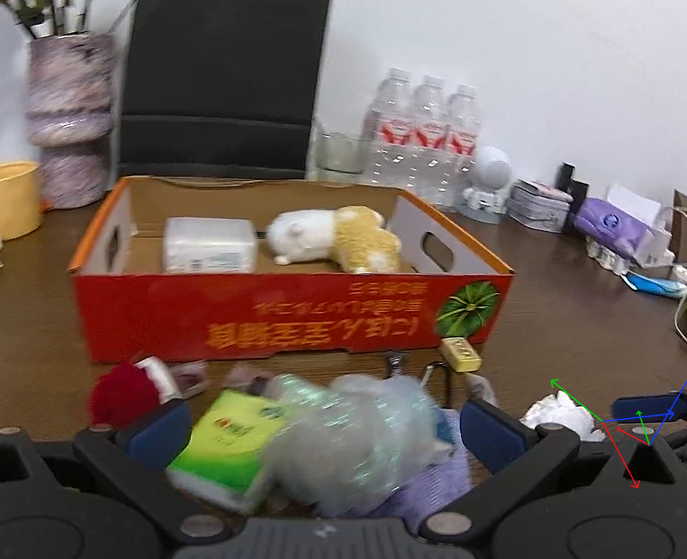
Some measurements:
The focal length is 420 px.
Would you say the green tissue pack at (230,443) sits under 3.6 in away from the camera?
no
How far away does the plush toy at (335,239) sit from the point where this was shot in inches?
16.8
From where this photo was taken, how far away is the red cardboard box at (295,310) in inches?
11.0
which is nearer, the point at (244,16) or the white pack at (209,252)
white pack at (209,252)
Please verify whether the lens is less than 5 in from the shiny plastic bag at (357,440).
no
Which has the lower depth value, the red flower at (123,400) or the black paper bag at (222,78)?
red flower
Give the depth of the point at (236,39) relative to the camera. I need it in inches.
18.1
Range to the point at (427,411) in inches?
7.4
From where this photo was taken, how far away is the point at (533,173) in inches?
31.8
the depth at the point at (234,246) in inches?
14.8
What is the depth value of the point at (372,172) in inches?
26.4
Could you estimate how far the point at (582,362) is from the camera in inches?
14.4
